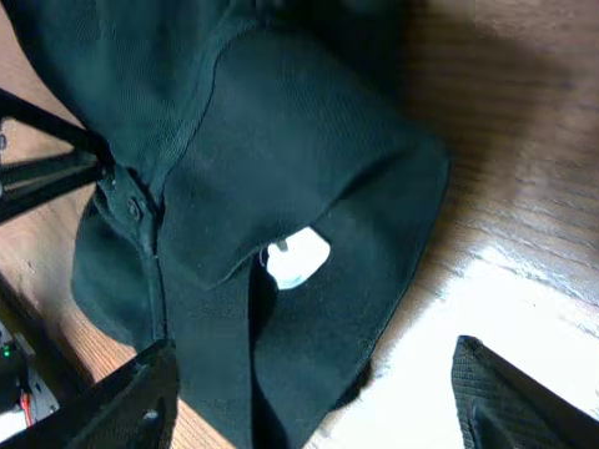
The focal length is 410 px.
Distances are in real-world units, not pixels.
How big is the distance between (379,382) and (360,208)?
82 millimetres

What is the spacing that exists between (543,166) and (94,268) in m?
0.24

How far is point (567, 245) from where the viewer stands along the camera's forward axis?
0.12m

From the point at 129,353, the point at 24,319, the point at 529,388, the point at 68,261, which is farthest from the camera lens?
the point at 24,319

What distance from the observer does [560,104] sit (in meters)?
0.12

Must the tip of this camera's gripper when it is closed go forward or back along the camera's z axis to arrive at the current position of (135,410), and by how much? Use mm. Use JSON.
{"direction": "back", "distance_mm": 21}

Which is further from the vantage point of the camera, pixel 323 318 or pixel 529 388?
pixel 323 318

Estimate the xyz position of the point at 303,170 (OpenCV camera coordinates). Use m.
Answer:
(0.002, -0.018, 0.135)

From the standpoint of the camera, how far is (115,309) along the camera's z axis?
24.7 cm

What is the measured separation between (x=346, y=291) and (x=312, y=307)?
0.02 meters

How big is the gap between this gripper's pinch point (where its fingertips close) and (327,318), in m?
0.06

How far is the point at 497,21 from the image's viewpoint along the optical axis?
5.02 inches

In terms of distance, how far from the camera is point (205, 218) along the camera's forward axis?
0.571 feet

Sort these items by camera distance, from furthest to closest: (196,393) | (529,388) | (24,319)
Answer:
1. (24,319)
2. (196,393)
3. (529,388)

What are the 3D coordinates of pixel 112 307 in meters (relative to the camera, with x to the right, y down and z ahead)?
(-0.113, 0.050, 0.248)

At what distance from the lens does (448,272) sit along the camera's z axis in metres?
0.15

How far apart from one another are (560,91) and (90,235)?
9.89 inches

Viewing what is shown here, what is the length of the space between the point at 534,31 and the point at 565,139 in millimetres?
35

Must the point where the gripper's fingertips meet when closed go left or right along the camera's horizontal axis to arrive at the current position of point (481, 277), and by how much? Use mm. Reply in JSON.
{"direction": "right", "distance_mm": 61}

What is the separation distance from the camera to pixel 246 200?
0.519ft

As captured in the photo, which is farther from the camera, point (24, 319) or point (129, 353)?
point (24, 319)

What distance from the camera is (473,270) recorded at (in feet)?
0.46

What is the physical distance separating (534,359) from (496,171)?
6.3 cm

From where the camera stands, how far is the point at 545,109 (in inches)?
4.78

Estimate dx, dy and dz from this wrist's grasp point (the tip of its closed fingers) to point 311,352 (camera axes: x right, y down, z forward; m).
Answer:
(0.002, 0.017, 0.068)

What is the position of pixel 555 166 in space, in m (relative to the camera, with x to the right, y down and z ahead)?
(0.079, -0.018, 0.121)

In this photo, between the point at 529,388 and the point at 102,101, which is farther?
the point at 102,101
